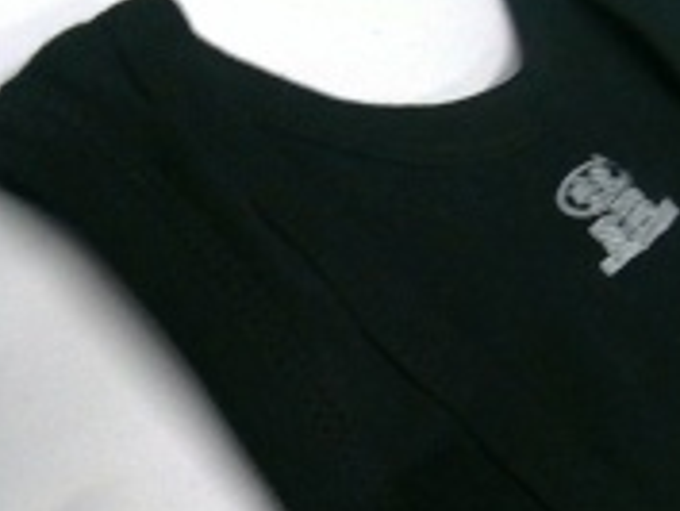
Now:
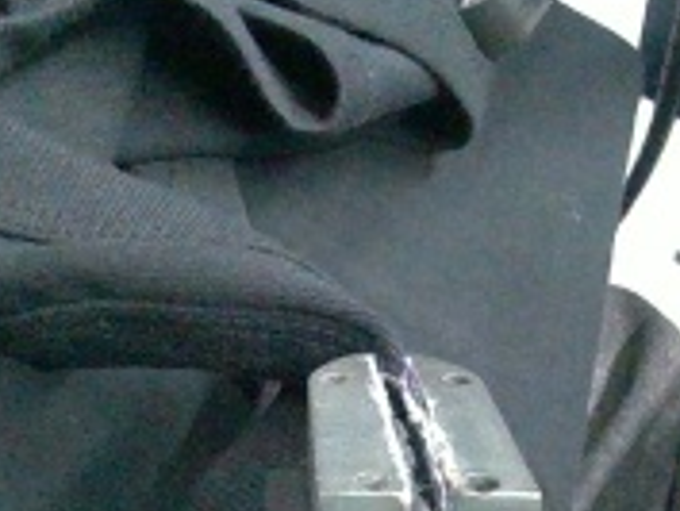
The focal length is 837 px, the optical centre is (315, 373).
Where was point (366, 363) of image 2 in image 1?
moved
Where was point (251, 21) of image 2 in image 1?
out of view
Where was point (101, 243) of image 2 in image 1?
out of view
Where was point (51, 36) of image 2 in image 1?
out of view
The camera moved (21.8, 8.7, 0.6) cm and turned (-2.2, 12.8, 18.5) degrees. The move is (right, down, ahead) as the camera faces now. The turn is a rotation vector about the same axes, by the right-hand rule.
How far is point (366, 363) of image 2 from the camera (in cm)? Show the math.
In image 1: it moved, so can't triangulate
Estimated depth ≈ 11.8 cm
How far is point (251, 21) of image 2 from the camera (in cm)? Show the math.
In image 1: out of view, so can't triangulate
Estimated depth ≈ 19.5 cm
